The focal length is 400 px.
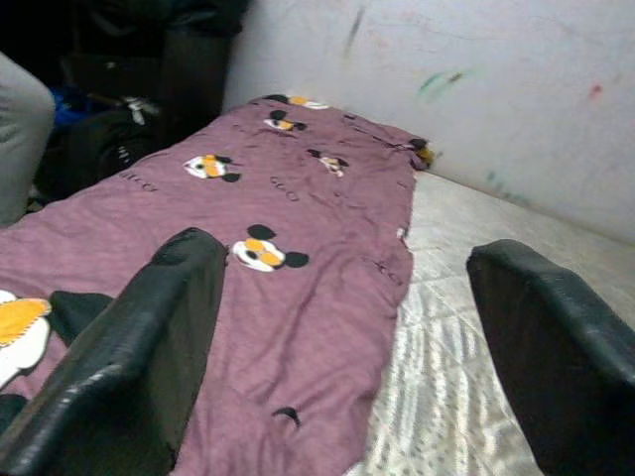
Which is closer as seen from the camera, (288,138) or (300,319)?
(300,319)

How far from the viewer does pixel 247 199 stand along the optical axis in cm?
83.9

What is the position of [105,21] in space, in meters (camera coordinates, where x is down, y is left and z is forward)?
(-0.534, 0.532, 1.015)

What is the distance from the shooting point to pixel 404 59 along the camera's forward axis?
4.046ft

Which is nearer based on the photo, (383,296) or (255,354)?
(255,354)

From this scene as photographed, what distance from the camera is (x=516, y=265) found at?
0.081 metres

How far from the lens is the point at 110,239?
0.634 metres

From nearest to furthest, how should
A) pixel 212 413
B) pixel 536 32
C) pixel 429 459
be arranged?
pixel 212 413 → pixel 429 459 → pixel 536 32

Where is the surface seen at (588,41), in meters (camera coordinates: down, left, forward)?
(-0.522, -0.732, 1.097)

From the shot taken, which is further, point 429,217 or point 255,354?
point 429,217

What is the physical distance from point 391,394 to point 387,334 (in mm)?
95

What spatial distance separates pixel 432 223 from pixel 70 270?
0.782m

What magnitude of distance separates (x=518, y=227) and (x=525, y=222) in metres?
0.073

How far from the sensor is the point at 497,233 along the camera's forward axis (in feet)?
3.529

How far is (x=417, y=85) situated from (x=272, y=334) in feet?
3.270

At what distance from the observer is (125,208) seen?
2.348 feet

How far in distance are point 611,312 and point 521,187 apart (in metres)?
1.389

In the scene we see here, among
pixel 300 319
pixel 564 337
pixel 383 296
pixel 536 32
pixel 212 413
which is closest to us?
pixel 564 337

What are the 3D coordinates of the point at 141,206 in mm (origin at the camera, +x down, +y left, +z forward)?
(-50, 320, 734)

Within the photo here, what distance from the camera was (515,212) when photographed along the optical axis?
1242 millimetres

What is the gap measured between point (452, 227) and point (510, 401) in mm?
996

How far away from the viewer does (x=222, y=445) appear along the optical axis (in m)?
0.367

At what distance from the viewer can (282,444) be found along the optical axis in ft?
1.347
